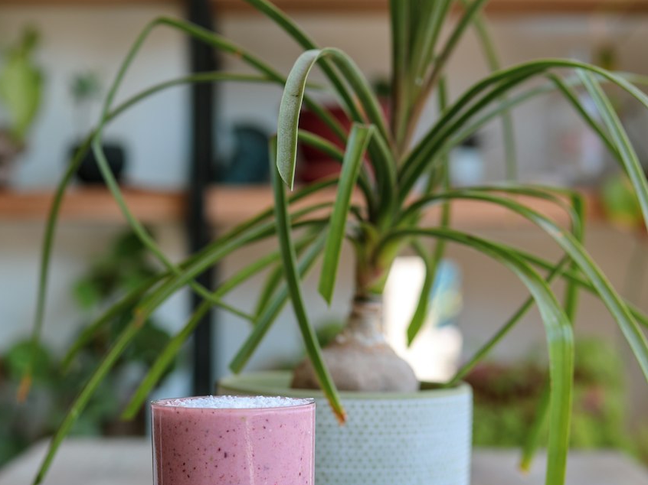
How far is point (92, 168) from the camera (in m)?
2.48
